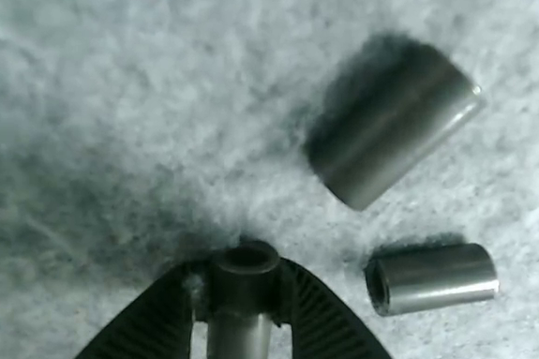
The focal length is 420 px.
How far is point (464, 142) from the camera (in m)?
0.11
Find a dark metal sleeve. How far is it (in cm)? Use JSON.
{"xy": [409, 281], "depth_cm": 11.9}
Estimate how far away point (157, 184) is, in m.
0.10
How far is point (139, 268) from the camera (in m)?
0.11
